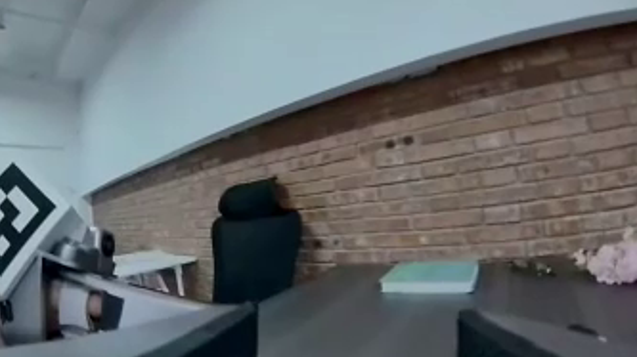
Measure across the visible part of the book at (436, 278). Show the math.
Real span ≈ 25.6 cm
Edges: (381, 280), (477, 277)
Apparent span = √((477 - 381)² + (280 - 277)²) = 96 px
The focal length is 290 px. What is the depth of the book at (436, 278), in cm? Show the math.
Depth = focal length · real span / apparent span = 290 · 25.6 / 96 = 77.3 cm
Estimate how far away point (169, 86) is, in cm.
161.7
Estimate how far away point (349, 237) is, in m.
1.116
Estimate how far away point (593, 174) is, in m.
0.717
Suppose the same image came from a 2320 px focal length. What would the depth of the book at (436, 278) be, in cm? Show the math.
Depth = focal length · real span / apparent span = 2320 · 25.6 / 96 = 618.7 cm
